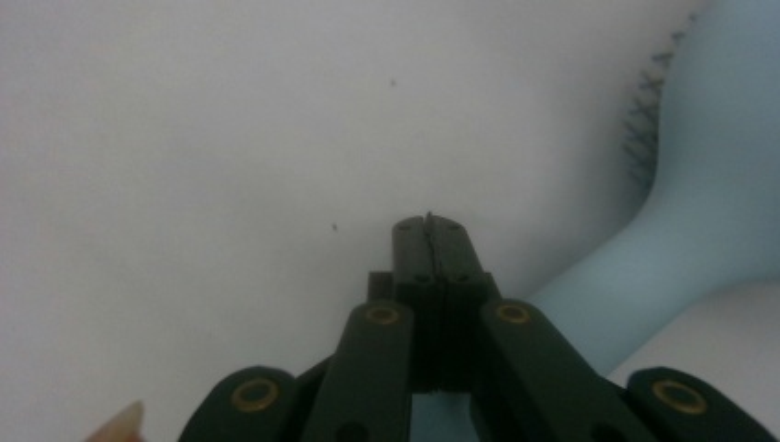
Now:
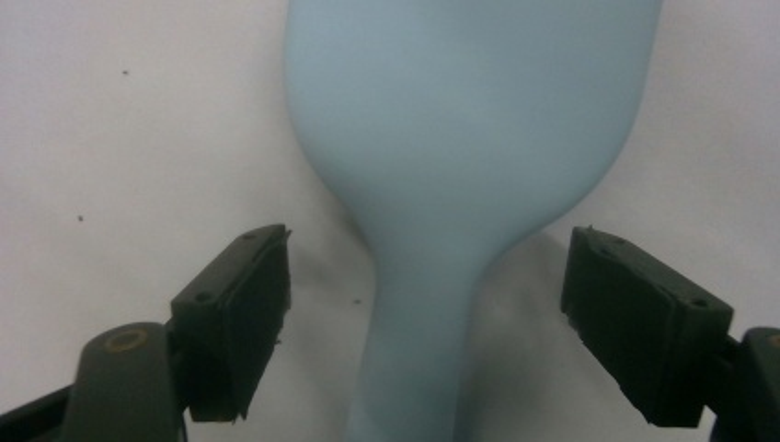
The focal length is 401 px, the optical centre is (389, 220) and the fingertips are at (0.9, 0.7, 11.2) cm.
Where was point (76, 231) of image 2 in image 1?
[329, 240]
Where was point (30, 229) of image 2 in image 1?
[282, 235]
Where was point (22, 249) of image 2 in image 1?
[273, 255]
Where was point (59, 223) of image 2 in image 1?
[312, 234]
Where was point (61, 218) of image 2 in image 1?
[315, 228]
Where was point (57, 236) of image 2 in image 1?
[310, 245]
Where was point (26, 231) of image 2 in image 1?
[278, 237]
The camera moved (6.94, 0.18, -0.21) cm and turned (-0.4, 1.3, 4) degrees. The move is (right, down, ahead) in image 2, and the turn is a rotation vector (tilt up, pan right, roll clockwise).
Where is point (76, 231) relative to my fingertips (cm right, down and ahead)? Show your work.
Same point in image 1: (329, 240)
Lens distortion: small
Corrected for the turn = (329, 240) rotated by (0.4, -1.3, -4) degrees = (321, 242)
Parallax in x = 321 - 76 = 245 px
Pixels from centre = 321 - 389 = -68 px
Depth = (focal length * move right - pixels from centre * move ahead) / parallax = (401 * 6.94 - (-68) * (-0.21)) / 245 = (2782.94 - 14.28) / 245 = 2768.66 / 245 = 11.3 cm
Right of the camera = (x - centre x) * depth / focal length = (76 - 389) * 11.3 / 401 = -8.8 cm
Down from the camera = (y - centre y) * depth / focal length = (231 - 220) * 11.3 / 401 = 0.3 cm
Offset = (right, down, depth) - fingertips = (-8.8, 0.3, 11.3) - (0.9, 0.7, 11.2) = (-9.7, -0.4, 0.1) cm
Between the fingers? no
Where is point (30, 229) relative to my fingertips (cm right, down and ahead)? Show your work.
Same point in image 1: (282, 235)
Lens distortion: small
Corrected for the turn = (282, 235) rotated by (0.4, -1.3, -4) degrees = (273, 240)
Parallax in x = 273 - 30 = 243 px
Pixels from centre = 273 - 389 = -116 px
Depth = (focal length * move right - pixels from centre * move ahead) / parallax = (401 * 6.94 - (-116) * (-0.21)) / 243 = (2782.94 - 24.36) / 243 = 2758.58 / 243 = 11.4 cm
Right of the camera = (x - centre x) * depth / focal length = (30 - 389) * 11.4 / 401 = -10.2 cm
Down from the camera = (y - centre y) * depth / focal length = (229 - 220) * 11.4 / 401 = 0.3 cm
Offset = (right, down, depth) - fingertips = (-10.2, 0.3, 11.4) - (0.9, 0.7, 11.2) = (-11.1, -0.4, 0.2) cm
Between the fingers? no
